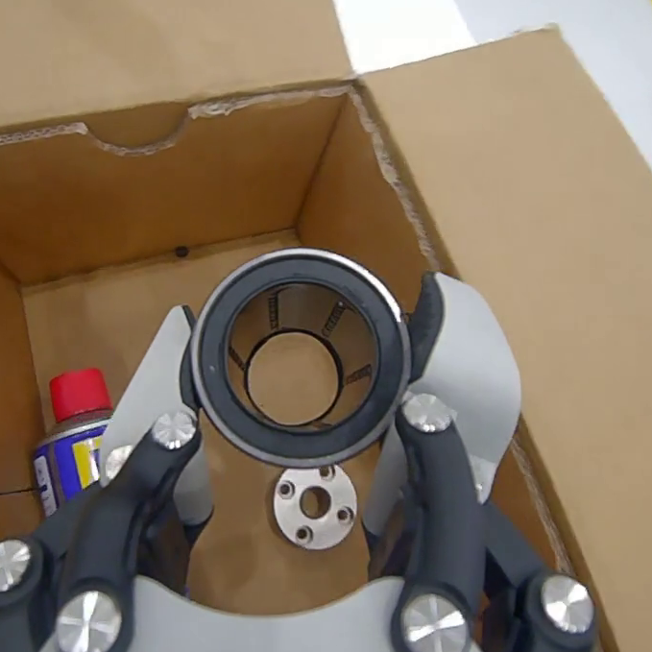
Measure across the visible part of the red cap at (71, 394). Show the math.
True size ≈ 3.2 cm
Opposite edges: (51, 399), (106, 386)
Size in pixels = √((106 − 51)² + (399 − 386)²) = 57 px
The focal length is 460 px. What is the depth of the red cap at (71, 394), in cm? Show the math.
Distance = focal length × true size / size in pixels = 460 × 3.2 / 57 = 25.8 cm
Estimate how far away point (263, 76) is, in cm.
23.1
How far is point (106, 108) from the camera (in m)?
0.211
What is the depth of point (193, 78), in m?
0.222
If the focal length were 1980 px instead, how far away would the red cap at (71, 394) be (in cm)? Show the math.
Distance = focal length × true size / size in pixels = 1980 × 3.2 / 57 = 111.2 cm
